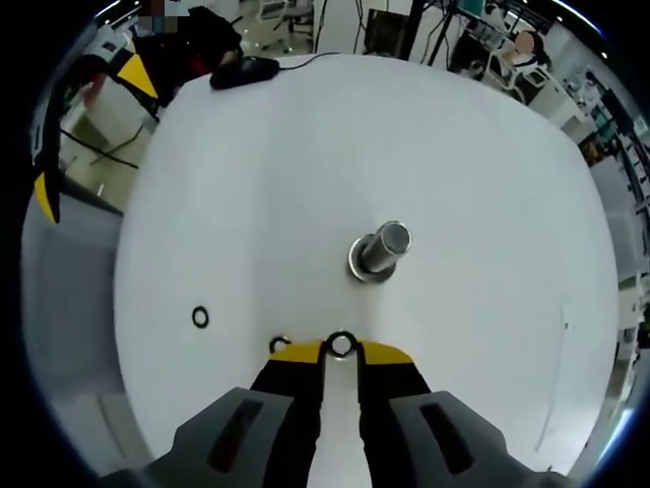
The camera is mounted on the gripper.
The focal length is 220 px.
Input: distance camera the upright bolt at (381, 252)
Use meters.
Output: 0.107 m
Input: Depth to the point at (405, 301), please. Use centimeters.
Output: 15.8 cm
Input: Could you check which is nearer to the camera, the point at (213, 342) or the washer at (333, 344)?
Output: The washer at (333, 344)
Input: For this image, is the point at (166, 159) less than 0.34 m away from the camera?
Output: Yes
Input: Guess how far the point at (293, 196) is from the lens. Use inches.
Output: 6.9 in
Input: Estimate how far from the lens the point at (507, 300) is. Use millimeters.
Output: 159 mm
